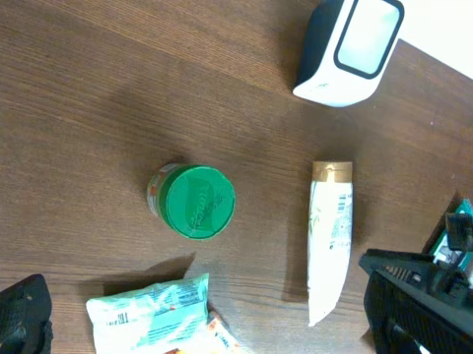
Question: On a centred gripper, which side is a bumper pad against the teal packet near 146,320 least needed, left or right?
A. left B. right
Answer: B

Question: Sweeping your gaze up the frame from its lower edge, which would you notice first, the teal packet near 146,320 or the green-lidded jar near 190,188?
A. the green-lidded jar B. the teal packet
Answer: B

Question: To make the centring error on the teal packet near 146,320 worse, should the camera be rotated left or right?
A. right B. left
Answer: A

